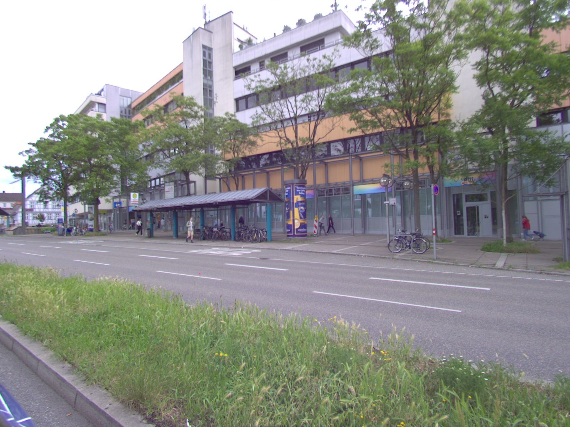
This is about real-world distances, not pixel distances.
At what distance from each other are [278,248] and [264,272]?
897 cm

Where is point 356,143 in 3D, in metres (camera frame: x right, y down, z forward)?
(7.31, -6.88, 36.34)

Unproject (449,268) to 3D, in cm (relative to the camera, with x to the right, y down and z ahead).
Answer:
(575, 186, 1259)

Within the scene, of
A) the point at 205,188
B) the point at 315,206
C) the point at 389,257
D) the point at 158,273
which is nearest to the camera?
the point at 158,273

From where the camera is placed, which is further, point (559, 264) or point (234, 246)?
point (234, 246)

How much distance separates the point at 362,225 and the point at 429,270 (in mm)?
18190

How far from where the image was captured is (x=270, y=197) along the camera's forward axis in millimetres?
26132

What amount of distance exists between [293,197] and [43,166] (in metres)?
27.7

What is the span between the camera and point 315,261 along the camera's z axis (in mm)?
15181

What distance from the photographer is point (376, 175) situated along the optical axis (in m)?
30.1

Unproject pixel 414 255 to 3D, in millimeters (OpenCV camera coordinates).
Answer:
(5747, 1816, 15885)

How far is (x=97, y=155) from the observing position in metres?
35.9

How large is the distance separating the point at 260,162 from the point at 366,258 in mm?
26708

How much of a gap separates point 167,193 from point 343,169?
20.9 metres

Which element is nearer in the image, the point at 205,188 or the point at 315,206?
the point at 315,206

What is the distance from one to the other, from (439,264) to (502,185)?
33.9 ft

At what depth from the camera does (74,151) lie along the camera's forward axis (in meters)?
33.6

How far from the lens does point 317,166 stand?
3316cm

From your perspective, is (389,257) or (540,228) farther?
(540,228)

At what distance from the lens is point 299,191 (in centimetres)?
2414

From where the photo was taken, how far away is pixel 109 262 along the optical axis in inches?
572

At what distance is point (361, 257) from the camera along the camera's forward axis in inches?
631

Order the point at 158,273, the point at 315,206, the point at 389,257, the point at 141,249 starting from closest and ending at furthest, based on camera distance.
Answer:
the point at 158,273
the point at 389,257
the point at 141,249
the point at 315,206
